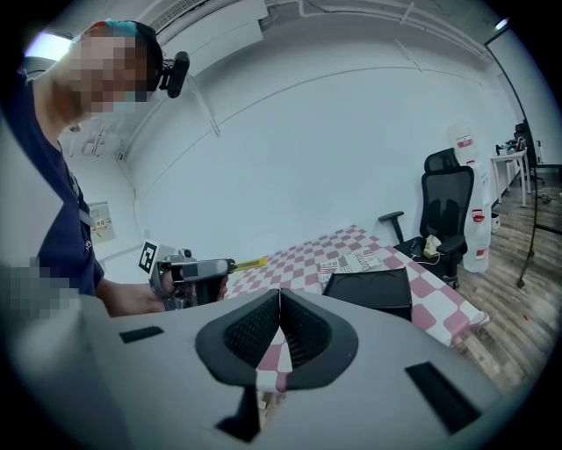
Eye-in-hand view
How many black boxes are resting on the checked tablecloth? There is one black box on the tablecloth.
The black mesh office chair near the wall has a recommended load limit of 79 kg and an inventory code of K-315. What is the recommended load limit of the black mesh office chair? 79 kg
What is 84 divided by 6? 84 divided by 6 is 14.
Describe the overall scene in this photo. This is a wide-angle view of a white-walled room with a wood-look floor. A person in a dark blue shirt, wearing a device on the head, stands at the left beside a table covered with a pink and white checked cloth. An office chair and large clear water containers can be seen on the right.
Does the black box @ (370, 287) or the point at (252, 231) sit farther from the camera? point at (252, 231)
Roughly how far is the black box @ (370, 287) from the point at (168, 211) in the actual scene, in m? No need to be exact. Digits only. 1.98
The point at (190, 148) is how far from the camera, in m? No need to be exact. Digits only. 1.17
